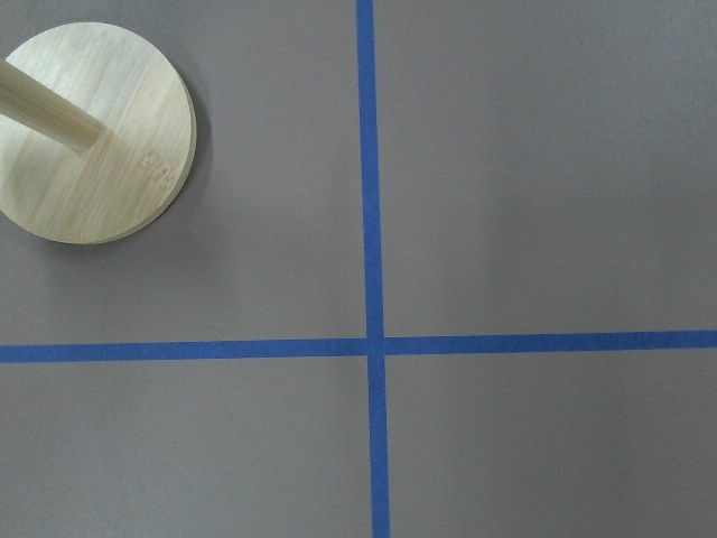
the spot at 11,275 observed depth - 30cm
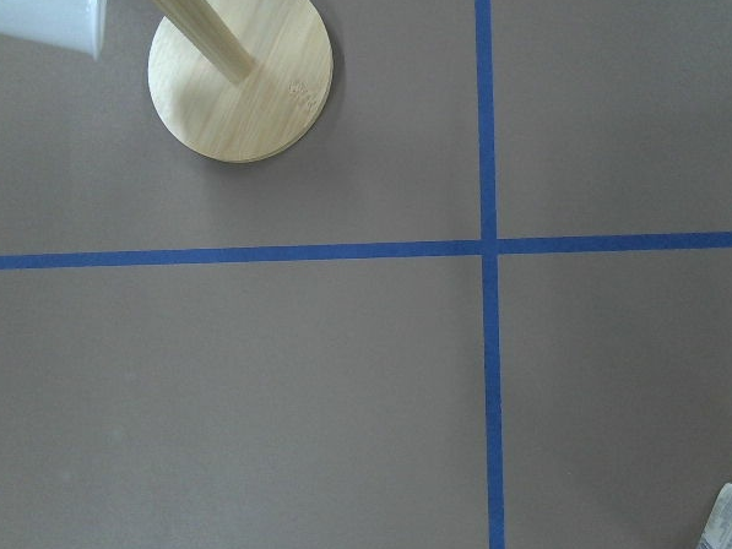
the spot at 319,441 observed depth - 38cm
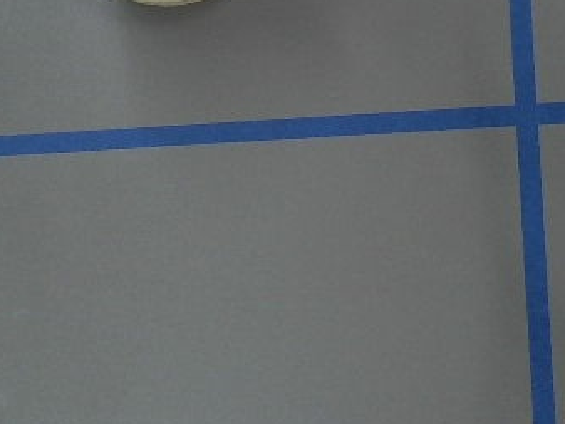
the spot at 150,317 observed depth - 39cm
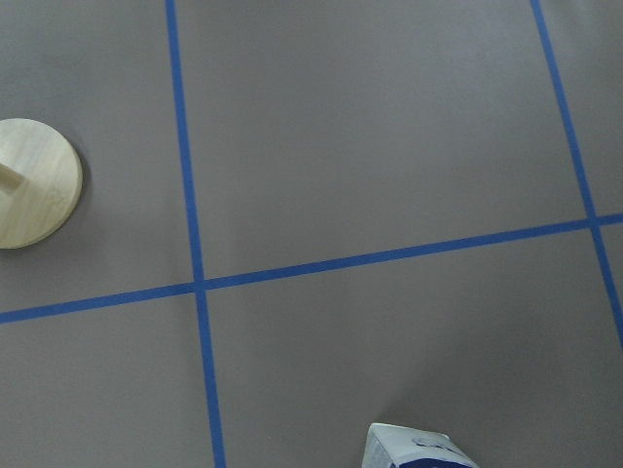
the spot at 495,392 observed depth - 42cm
